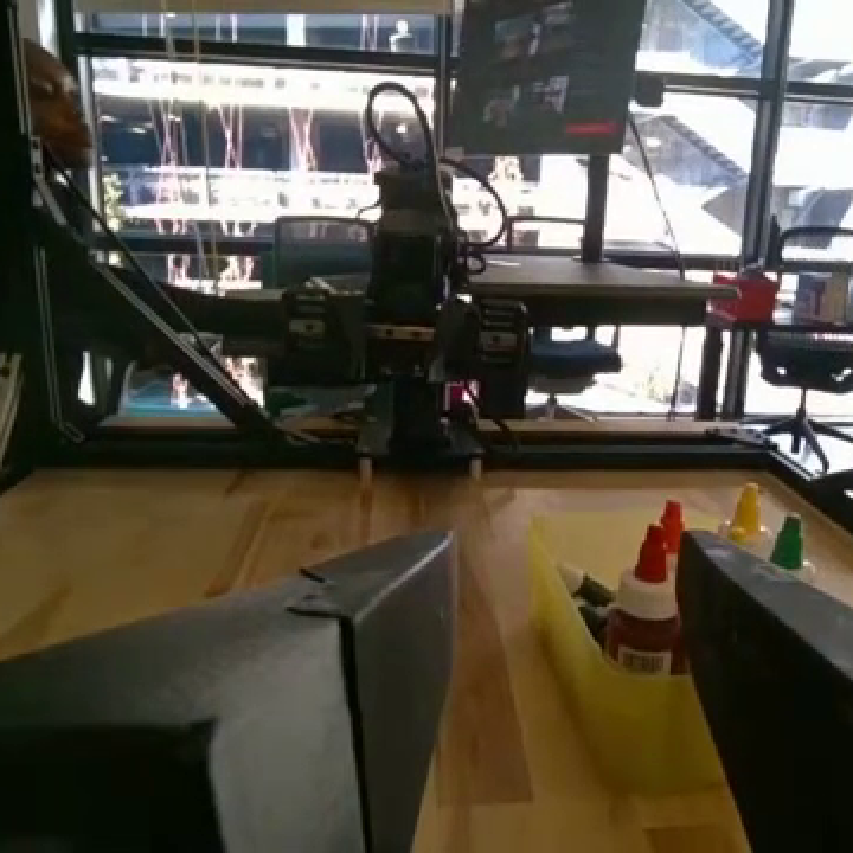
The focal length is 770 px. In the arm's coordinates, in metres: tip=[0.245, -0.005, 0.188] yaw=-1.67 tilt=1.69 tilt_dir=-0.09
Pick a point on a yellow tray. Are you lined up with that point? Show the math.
Yellow tray: at (640, 719)
Going straight down, the gripper lands: below the picture
Offset right in the picture ≈ 0.052 m
Offset up in the picture ≈ 0.193 m
Picture right, in the arm's axes = (cos(yaw), sin(yaw)) = (cos(-1.67), sin(-1.67)) = (-0.099, -0.995)
Picture up, in the arm's axes = (-sin(yaw), cos(yaw)) = (0.995, -0.099)
Move = offset right × picture right + offset up × picture up = 0.052 × (-0.099, -0.995) + 0.193 × (0.995, -0.099) = (0.187, -0.071) m
New position = tip + move = (0.245, -0.005) + (0.187, -0.071) = (0.432, -0.076) m
Length of the move = √(0.187² + (-0.071)²) = 0.200 m
Lined up (within 0.02 m)? 0.200 ≥ 0.02, so no
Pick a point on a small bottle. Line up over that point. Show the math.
Small bottle: at (645, 650)
Going straight down, the gripper lands: below the picture
Offset right in the picture ≈ 0.053 m
Offset up in the picture ≈ 0.201 m
Picture right, in the arm's axes = (cos(yaw), sin(yaw)) = (cos(-1.67), sin(-1.67)) = (-0.099, -0.995)
Picture up, in the arm's axes = (-sin(yaw), cos(yaw)) = (0.995, -0.099)
Move = offset right × picture right + offset up × picture up = 0.053 × (-0.099, -0.995) + 0.201 × (0.995, -0.099) = (0.195, -0.073) m
New position = tip + move = (0.245, -0.005) + (0.195, -0.073) = (0.440, -0.078) m
Length of the move = √(0.195² + (-0.073)²) = 0.208 m
Lined up before the move (within 0.02 m)? 0.208 ≥ 0.02, so no
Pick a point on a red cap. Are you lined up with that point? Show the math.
Red cap: at (650, 569)
Going straight down, the gripper lands: below the picture
Offset right in the picture ≈ 0.055 m
Offset up in the picture ≈ 0.214 m
Picture right, in the arm's axes = (cos(yaw), sin(yaw)) = (cos(-1.67), sin(-1.67)) = (-0.099, -0.995)
Picture up, in the arm's axes = (-sin(yaw), cos(yaw)) = (0.995, -0.099)
Move = offset right × picture right + offset up × picture up = 0.055 × (-0.099, -0.995) + 0.214 × (0.995, -0.099) = (0.207, -0.076) m
New position = tip + move = (0.245, -0.005) + (0.207, -0.076) = (0.452, -0.081) m
Length of the move = √(0.207² + (-0.076)²) = 0.221 m
Lined up (within 0.02 m)? 0.221 ≥ 0.02, so no
